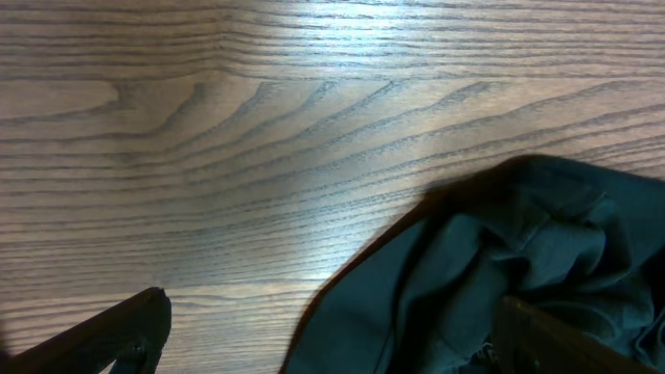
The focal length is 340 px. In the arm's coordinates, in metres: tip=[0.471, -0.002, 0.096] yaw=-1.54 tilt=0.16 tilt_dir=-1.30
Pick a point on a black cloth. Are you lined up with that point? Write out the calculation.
Black cloth: pixel (546, 237)
Spot straight below the gripper: (304, 174)
Error right in the picture ~ 0.113 m
Error up in the picture ~ -0.019 m
Picture right, in the arm's axes = (cos(yaw), sin(yaw)) = (cos(-1.54), sin(-1.54)) = (0.031, -1.000)
Picture up, in the arm's axes = (-sin(yaw), cos(yaw)) = (1.000, 0.031)
Move = error right * picture right + error up * picture up = 0.113 * (0.031, -1.000) + (-0.019) * (1.000, 0.031) = (-0.015, -0.114) m
Goal = tip + move = (0.471, -0.002) + (-0.015, -0.114) = (0.456, -0.116) m
Length of the move = sqrt((-0.015)**2 + (-0.114)**2) = 0.115 m
Lined up (within 0.02 m)? 0.115 >= 0.02, so no
